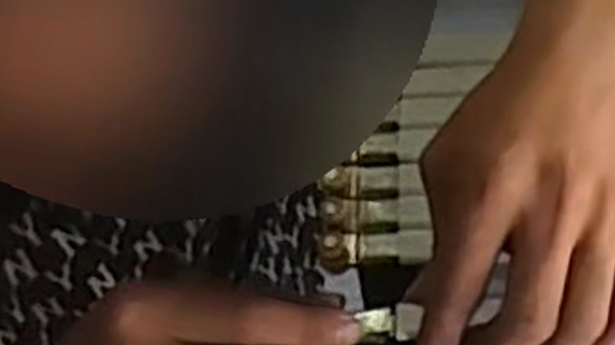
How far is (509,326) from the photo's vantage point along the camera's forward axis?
440 millimetres

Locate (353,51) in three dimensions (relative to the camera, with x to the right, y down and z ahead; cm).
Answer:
(2.2, -5.7, 55.0)

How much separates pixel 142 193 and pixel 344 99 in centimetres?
10.4

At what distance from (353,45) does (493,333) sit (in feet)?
0.545

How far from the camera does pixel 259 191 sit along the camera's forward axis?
1.803 feet

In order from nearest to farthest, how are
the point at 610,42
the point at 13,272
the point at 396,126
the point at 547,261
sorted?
the point at 547,261
the point at 610,42
the point at 396,126
the point at 13,272

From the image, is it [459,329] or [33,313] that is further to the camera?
[33,313]

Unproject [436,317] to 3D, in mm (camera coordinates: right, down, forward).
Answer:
(51, 57, 459)

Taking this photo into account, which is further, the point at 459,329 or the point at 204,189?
the point at 204,189

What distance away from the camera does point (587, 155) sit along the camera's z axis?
0.432 metres

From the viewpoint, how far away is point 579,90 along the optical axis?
17.89 inches

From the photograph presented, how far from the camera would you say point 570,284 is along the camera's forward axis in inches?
17.09

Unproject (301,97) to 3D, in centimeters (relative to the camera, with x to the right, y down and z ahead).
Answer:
(-0.3, -3.5, 54.8)

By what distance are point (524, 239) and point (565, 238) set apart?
0.053 ft

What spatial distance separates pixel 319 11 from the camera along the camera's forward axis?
21.28 inches

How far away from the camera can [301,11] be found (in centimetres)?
53.8

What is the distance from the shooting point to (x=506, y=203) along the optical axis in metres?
0.428

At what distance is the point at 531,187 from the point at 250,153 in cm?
16.1

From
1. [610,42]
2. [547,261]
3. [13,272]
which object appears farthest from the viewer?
[13,272]

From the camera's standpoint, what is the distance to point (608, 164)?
0.438 m

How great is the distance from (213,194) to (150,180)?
0.104 ft

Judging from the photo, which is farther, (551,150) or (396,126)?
(396,126)
